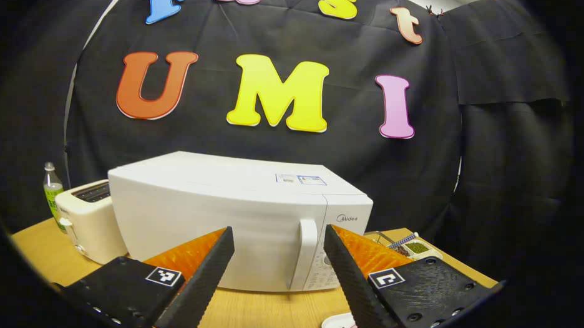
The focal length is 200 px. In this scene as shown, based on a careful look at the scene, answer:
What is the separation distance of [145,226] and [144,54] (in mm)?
672

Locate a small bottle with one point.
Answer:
(52, 191)

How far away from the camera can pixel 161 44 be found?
0.476m

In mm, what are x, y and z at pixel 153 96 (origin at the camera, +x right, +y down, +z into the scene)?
(-459, -243, 508)

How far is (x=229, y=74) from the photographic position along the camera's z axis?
22.74 inches

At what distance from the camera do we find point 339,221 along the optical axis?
0.263 m

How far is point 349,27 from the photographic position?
0.613 meters

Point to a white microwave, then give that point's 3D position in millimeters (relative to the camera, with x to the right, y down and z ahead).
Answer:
(211, 216), at (-99, 76, 228)

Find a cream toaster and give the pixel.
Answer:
(87, 222)

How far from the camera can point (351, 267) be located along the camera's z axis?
9.0 cm

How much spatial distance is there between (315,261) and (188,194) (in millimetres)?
206

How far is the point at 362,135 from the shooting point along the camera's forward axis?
2.160ft

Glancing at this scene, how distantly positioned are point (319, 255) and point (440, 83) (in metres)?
0.974

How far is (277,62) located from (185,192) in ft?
1.951

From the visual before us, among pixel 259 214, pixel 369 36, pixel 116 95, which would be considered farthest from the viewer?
pixel 369 36

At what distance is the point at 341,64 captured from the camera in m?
0.636

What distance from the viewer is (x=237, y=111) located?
1.982ft

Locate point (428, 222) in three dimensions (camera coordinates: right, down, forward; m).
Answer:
(0.664, 0.342, 0.768)

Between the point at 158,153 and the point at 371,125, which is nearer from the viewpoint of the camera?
the point at 158,153

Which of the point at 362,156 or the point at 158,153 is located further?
the point at 362,156
